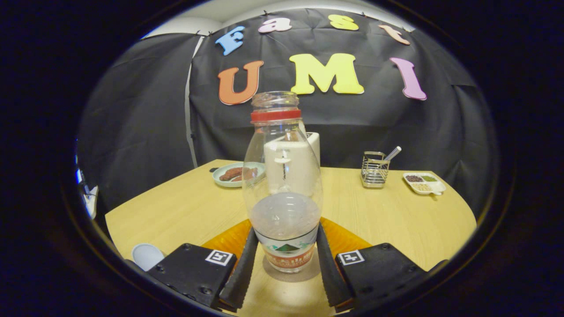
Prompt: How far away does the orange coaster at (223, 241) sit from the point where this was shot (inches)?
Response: Roughly 3.6 inches

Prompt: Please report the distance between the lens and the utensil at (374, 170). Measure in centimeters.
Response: Roughly 40.1 centimeters

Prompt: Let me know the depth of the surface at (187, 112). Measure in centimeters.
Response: Roughly 80.5 centimeters

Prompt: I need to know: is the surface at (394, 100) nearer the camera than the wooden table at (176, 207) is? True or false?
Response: False

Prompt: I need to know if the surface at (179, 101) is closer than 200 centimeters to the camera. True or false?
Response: True

